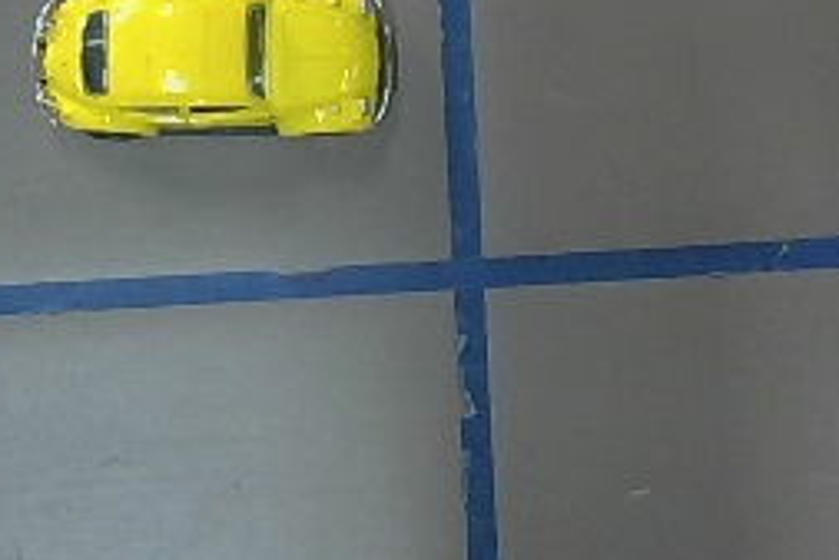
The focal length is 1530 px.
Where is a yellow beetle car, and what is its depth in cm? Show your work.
Position in the image: (134, 64)
Endpoints: (38, 62), (393, 56)
Span in the image = sqrt((393 - 38)^2 + (62 - 56)^2) = 355 px
Physical span: about 11.1 cm
Depth = focal length * physical span / span in the image = 1530 * 11.1 / 355 = 47.8 cm
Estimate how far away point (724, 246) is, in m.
0.50
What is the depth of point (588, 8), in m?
0.50
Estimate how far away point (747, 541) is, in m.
0.50
